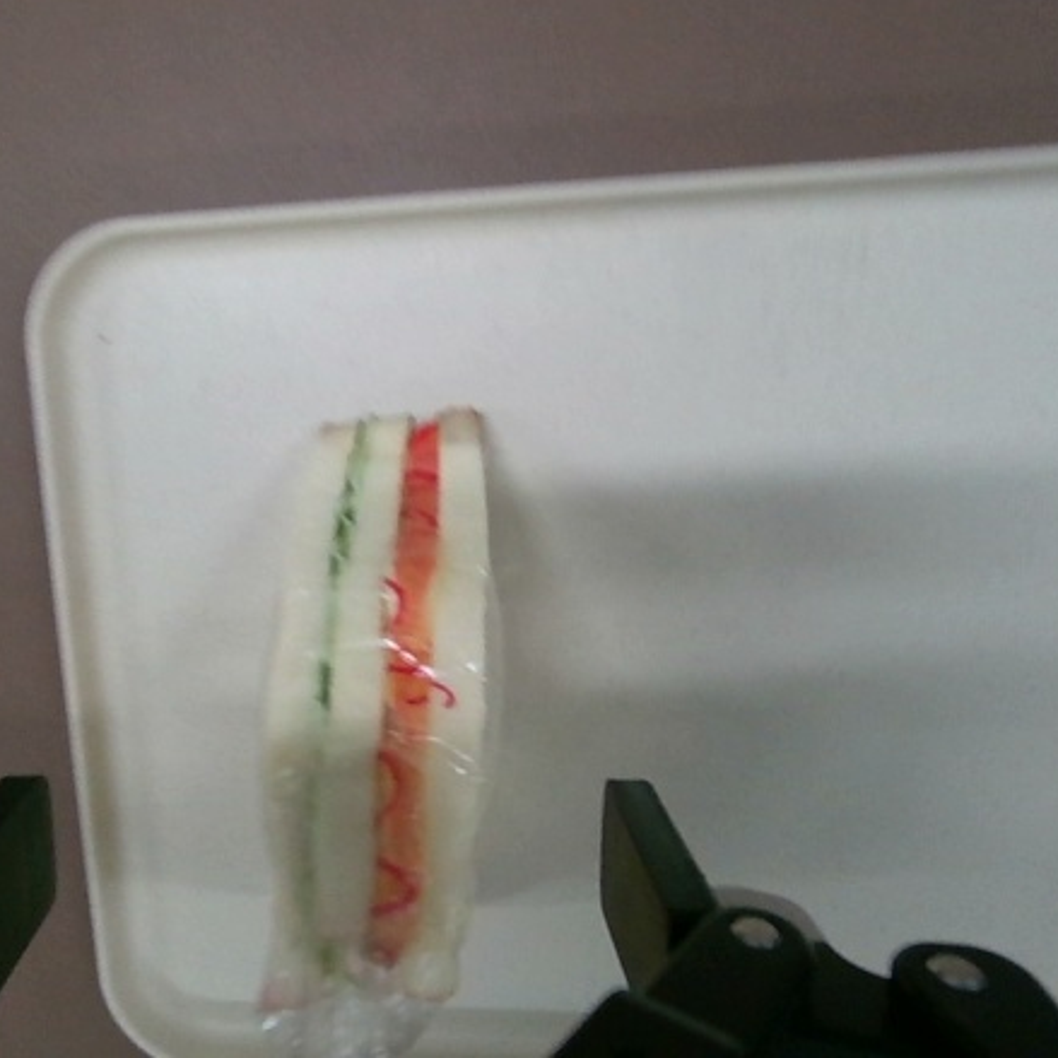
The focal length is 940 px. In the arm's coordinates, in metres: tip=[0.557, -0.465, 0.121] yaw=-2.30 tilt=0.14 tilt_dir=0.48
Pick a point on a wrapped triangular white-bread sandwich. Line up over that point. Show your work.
Wrapped triangular white-bread sandwich: pixel (377, 712)
Spot straight below the gripper: (362, 732)
Gap right in the image ≈ 0.002 m
Gap up in the image ≈ 0.003 m
Image right, in the arm's axes = (cos(yaw), sin(yaw)) = (cos(-2.30), sin(-2.30)) = (-0.666, -0.746)
Image up, in the arm's axes = (-sin(yaw), cos(yaw)) = (0.746, -0.666)
Move = gap right × image right + gap up × image up = 0.002 × (-0.666, -0.746) + 0.003 × (0.746, -0.666) = (0.001, -0.003) m
Goal = tip + move = (0.557, -0.465) + (0.001, -0.003) = (0.558, -0.468) m
Distance to move = √(0.001² + (-0.003)²) = 0.003 m
Already lined up (within 0.02 m)? 0.003 < 0.02, so yes
